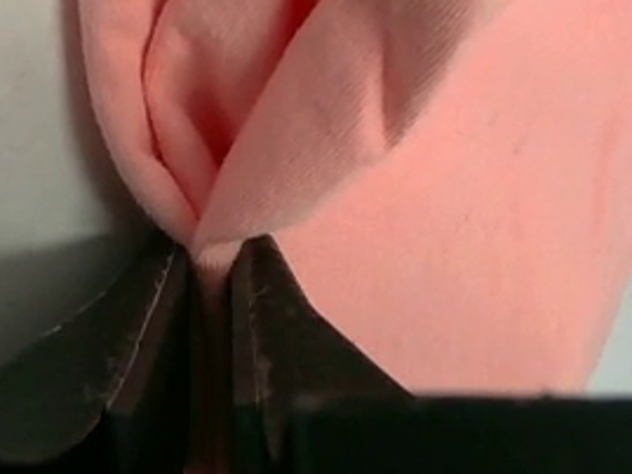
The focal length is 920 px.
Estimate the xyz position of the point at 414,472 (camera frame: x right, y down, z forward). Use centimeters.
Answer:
(0.4, 1.0, 4.0)

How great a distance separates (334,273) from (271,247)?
3.7 cm

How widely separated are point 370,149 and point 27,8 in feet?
0.169

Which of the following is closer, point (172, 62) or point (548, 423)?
point (548, 423)

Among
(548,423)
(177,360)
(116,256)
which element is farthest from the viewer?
(116,256)

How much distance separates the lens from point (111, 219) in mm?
139

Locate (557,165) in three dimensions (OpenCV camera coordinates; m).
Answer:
(0.061, -0.019, 0.237)

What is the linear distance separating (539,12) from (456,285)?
0.066 m

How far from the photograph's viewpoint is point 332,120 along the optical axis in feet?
0.423

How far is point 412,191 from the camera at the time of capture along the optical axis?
0.184 metres

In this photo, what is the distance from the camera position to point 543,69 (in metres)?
0.220

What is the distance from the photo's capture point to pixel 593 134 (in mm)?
250

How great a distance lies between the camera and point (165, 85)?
0.416 ft

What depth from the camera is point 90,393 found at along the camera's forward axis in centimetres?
8.2

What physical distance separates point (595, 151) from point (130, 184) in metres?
0.161

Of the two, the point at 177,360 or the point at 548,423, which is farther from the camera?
the point at 177,360

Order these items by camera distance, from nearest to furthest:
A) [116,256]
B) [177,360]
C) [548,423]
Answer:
[548,423] → [177,360] → [116,256]

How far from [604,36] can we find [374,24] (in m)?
0.132

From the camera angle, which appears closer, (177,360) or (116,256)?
(177,360)

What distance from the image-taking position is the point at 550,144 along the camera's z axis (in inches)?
9.09

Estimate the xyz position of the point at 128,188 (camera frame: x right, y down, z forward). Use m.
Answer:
(-0.029, -0.008, 0.141)

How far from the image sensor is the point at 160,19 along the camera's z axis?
0.125 m

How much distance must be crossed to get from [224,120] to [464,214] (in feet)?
0.279
